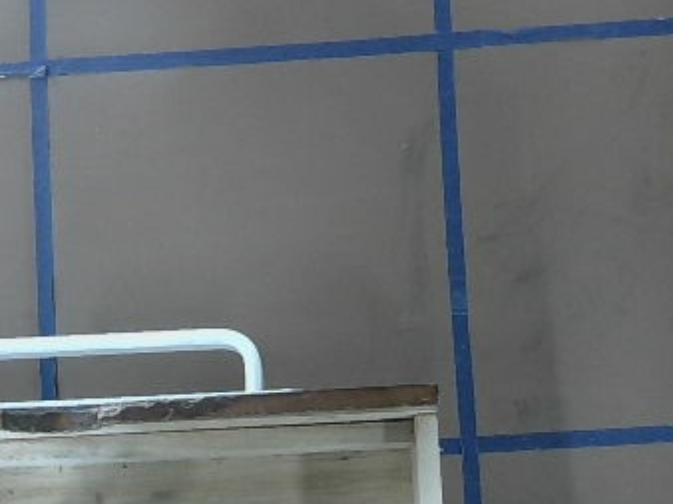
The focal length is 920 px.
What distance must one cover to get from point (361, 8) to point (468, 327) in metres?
0.201

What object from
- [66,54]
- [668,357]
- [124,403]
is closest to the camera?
[124,403]

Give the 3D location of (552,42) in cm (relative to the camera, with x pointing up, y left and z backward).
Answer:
(12.3, -12.8, -55.6)

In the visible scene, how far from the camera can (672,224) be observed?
1.772 feet

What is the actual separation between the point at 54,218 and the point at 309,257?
0.505 ft

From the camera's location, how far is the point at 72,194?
0.555 metres

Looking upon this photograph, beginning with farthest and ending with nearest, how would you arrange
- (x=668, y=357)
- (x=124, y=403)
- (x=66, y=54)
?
(x=66, y=54)
(x=668, y=357)
(x=124, y=403)

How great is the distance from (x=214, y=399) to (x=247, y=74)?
0.816 ft

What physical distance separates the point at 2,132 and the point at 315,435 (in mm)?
291

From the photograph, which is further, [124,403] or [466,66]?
[466,66]

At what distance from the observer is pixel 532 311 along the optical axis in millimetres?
536

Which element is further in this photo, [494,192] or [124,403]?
[494,192]

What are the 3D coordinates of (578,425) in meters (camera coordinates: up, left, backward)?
(-0.100, -0.140, -0.527)

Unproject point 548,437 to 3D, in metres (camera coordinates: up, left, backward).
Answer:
(-0.107, -0.123, -0.526)

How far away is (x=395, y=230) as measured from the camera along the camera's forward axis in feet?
1.789

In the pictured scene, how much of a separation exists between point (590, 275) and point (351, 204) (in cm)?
14.6

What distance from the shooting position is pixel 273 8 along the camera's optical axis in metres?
0.565

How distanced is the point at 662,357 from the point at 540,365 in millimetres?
70

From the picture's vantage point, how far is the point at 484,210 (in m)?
0.545

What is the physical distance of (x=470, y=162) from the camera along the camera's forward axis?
54.9cm

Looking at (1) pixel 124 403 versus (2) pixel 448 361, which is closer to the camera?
(1) pixel 124 403

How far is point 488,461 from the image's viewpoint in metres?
0.526

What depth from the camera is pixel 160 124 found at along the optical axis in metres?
0.558
